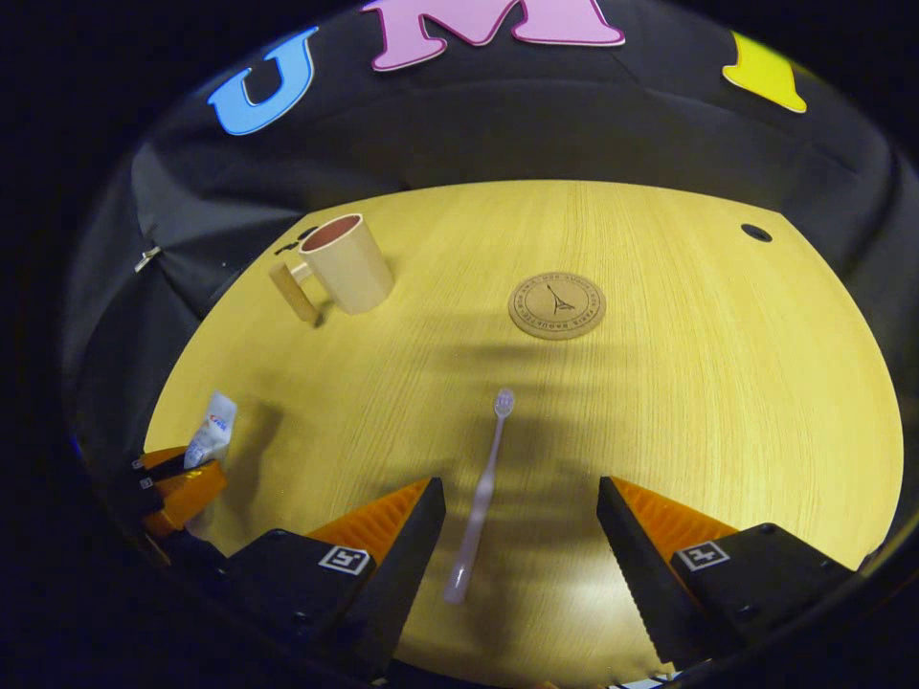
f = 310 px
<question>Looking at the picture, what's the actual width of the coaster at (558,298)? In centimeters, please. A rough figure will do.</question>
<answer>9</answer>
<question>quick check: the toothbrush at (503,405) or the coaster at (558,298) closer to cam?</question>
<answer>toothbrush</answer>
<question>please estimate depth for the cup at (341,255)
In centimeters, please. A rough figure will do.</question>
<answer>26</answer>
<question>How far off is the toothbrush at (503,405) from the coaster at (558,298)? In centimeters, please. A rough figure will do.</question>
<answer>13</answer>
